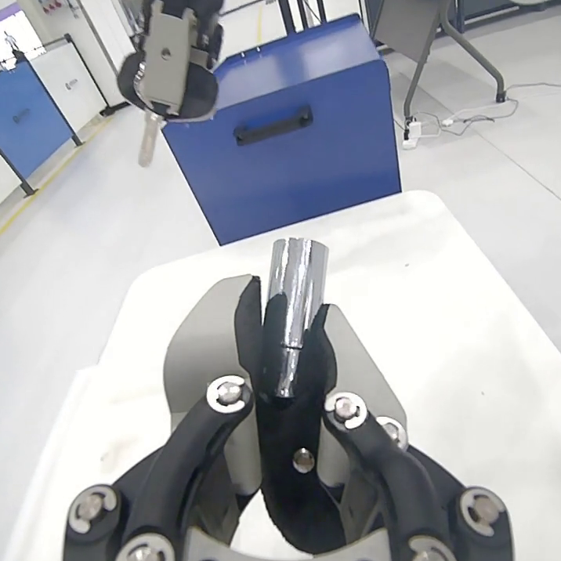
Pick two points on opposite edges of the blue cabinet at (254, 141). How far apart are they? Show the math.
True size ≈ 39.7 cm
Edges: (180, 165), (390, 98)
Apparent size = √((390 − 180)² + (165 − 98)²) = 220 px
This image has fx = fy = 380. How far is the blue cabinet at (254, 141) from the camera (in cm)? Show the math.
Depth = focal length × true size ÷ apparent size = 380 × 39.7 ÷ 220 = 68.6 cm
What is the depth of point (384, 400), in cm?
9.3
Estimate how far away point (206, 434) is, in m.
0.081
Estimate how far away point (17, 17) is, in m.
4.464
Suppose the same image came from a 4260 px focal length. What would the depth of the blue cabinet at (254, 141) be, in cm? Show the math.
Depth = focal length × true size ÷ apparent size = 4260 × 39.7 ÷ 220 = 768.7 cm
